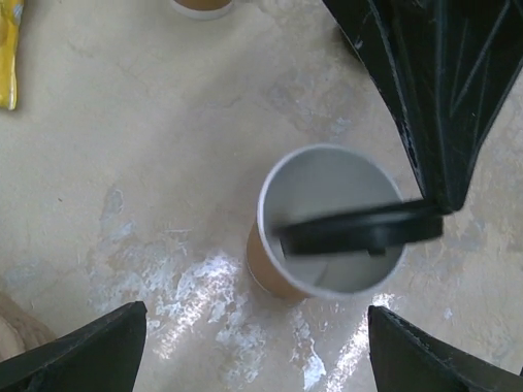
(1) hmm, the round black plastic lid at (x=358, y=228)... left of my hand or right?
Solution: right
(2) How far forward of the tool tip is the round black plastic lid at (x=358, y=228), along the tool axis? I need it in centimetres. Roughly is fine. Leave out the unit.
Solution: 4
